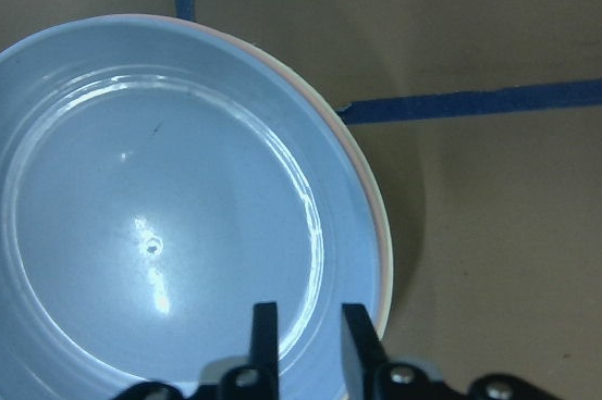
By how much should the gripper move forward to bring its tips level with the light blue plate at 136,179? Looks like 0.084 metres.
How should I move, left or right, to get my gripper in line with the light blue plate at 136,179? I'm going with left.
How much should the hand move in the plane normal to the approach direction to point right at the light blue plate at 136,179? Go 0.076 metres left and 0.036 metres up.
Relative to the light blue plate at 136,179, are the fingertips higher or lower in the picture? The fingertips are lower in the picture.
